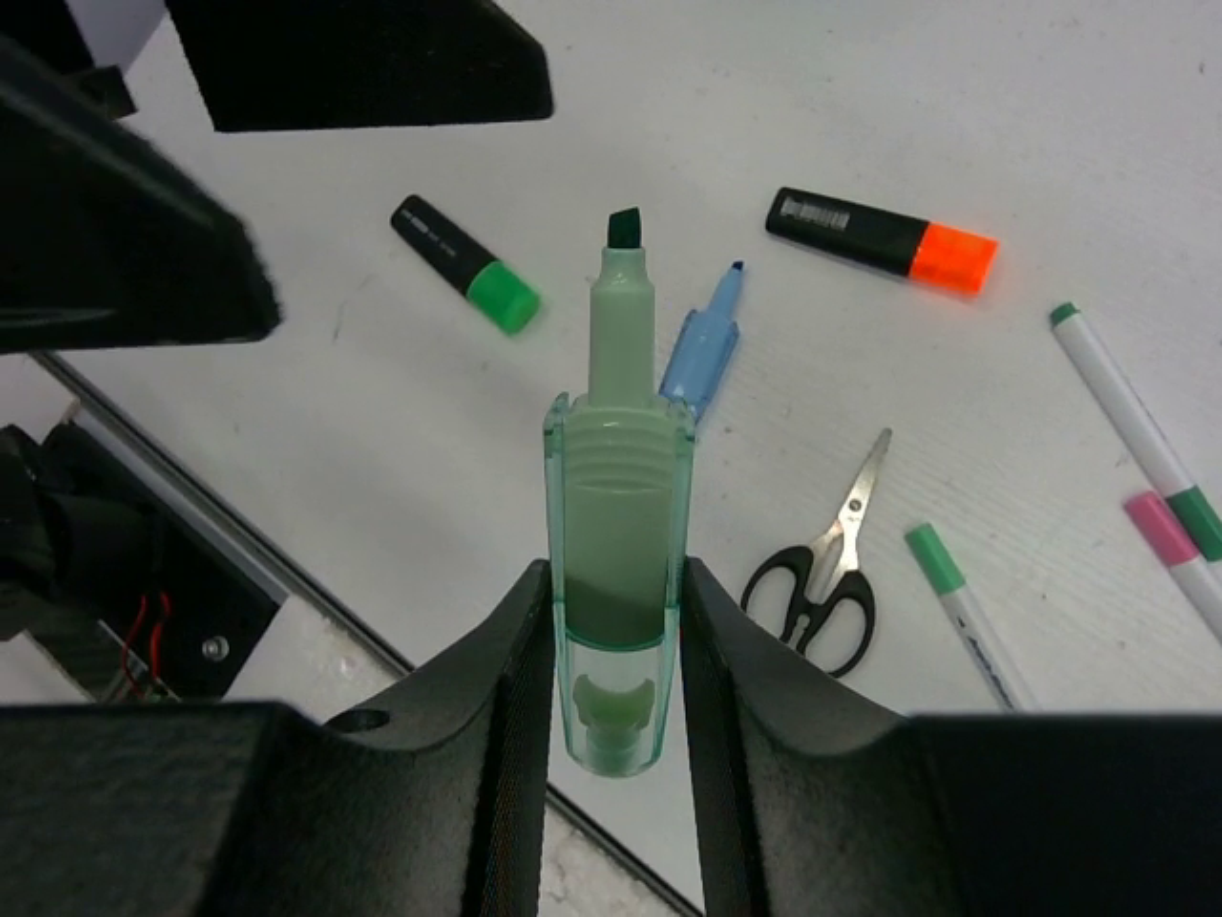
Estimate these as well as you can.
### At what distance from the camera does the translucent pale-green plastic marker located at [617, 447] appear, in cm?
around 12.3 centimetres

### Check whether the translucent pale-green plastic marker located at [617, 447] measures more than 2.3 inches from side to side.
no

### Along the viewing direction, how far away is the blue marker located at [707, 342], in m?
around 0.359 metres

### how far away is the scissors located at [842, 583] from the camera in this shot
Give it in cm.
around 33.5 centimetres

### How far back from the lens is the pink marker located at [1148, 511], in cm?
around 30.8 centimetres

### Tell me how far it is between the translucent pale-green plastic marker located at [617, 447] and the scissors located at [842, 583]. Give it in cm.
around 23.9 centimetres

